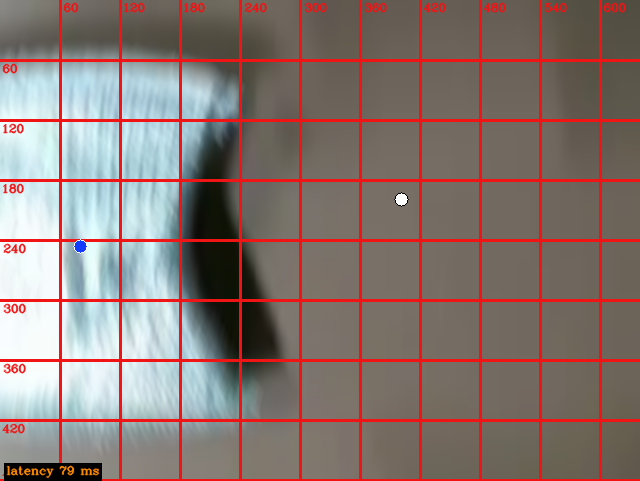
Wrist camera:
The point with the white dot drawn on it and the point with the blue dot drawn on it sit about 99 millimetres from each other.
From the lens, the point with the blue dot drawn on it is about 228 millimetres away.
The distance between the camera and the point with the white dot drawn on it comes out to 251 millimetres.
